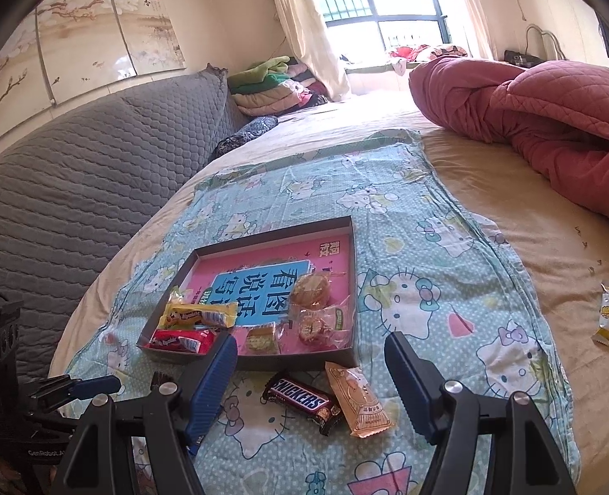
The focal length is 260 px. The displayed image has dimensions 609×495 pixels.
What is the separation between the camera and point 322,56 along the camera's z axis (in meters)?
2.023

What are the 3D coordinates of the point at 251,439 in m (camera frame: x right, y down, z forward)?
(-0.053, 0.180, 0.187)

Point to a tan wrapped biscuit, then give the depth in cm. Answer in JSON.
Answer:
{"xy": [359, 398], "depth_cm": 17.3}

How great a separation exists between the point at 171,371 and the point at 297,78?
2.292 m

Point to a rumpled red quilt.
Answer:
(543, 116)

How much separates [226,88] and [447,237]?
1.819 meters

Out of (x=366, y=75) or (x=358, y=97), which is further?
(x=366, y=75)

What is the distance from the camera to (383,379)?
0.200 meters

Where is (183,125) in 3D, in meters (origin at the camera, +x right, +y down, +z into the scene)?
(-0.629, -0.648, 1.122)

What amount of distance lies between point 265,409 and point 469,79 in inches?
32.74

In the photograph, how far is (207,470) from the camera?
0.161m

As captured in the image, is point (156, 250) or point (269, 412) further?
point (156, 250)

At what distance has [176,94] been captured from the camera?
1.104 m

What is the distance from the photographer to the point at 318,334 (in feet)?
0.749

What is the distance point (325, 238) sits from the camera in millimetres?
406

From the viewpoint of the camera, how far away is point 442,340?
8.42 inches

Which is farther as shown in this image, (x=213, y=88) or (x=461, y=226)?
(x=213, y=88)

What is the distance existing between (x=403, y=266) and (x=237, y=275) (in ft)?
0.831

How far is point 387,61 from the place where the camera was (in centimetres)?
222.3

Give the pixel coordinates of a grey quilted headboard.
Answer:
(87,178)
